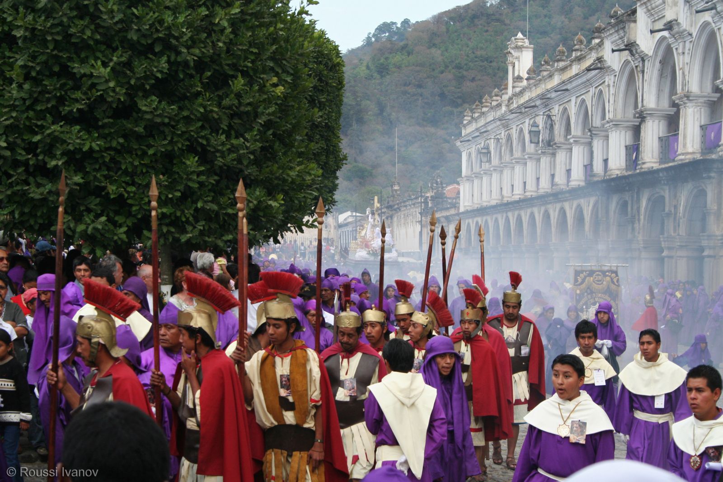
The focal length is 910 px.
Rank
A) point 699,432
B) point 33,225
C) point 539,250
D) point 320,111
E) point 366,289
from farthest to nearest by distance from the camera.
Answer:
point 539,250
point 320,111
point 366,289
point 33,225
point 699,432

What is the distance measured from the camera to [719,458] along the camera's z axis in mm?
6008

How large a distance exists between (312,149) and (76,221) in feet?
14.3

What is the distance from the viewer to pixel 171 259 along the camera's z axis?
1434 cm

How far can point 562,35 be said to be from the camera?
78.5m

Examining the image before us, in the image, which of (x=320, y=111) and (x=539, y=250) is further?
(x=539, y=250)

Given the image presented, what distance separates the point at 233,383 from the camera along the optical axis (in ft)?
18.8

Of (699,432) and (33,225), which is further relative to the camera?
(33,225)

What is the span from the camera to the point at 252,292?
259 inches

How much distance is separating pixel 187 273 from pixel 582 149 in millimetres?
32105

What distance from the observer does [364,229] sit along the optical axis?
7225 cm

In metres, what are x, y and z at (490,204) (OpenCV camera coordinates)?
(7.18, -2.01, 50.44)

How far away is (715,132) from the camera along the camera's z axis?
23.7 metres

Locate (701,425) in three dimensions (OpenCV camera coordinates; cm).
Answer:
(232, 125, 617)

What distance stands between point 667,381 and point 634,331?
473 inches

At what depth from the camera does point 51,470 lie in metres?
5.54

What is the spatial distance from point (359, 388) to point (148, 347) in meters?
1.85

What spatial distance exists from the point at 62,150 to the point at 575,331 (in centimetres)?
642

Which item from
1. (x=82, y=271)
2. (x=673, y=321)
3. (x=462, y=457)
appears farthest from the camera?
(x=673, y=321)

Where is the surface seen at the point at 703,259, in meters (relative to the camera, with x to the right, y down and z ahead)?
(9.10, 0.48, 24.14)

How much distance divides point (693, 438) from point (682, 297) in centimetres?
1489

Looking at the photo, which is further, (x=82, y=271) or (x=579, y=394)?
(x=82, y=271)

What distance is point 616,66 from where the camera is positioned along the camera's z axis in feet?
101
